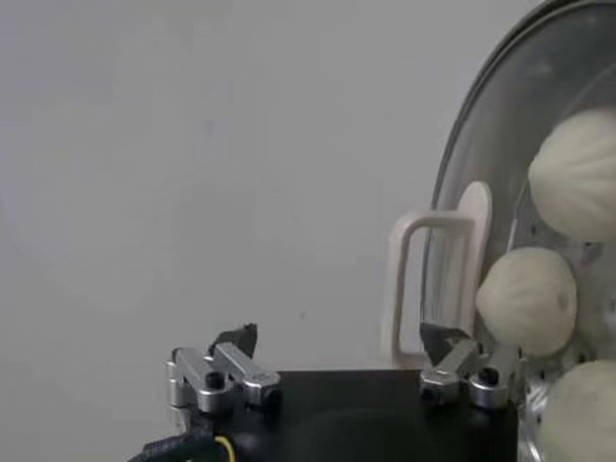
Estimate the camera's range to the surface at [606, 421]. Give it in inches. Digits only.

7.5

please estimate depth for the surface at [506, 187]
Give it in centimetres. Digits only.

32.5

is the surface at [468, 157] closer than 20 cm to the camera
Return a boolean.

false

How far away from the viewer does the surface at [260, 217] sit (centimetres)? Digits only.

52.1

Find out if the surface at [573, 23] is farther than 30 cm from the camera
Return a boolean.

false

